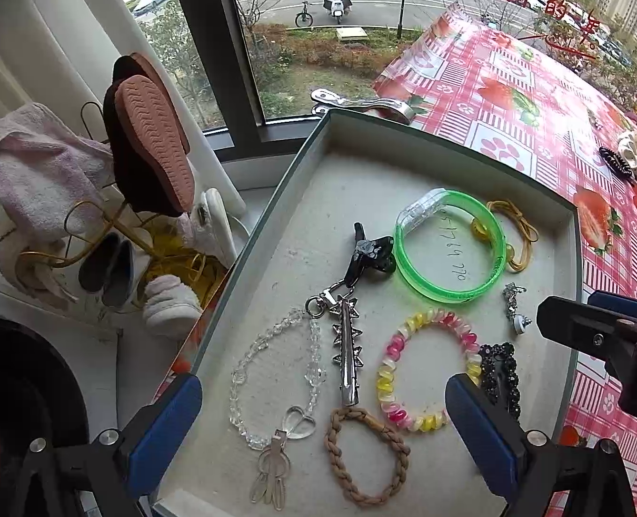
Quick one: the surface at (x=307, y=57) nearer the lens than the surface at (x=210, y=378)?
no
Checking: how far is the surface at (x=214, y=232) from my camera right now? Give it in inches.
24.3
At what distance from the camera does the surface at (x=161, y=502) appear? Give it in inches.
4.2
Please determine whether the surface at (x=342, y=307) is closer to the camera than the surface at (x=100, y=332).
yes
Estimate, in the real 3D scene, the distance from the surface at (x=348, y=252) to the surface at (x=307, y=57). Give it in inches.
84.6
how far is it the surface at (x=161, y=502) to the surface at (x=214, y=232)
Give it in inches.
22.2
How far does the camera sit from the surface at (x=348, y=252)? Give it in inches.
7.4
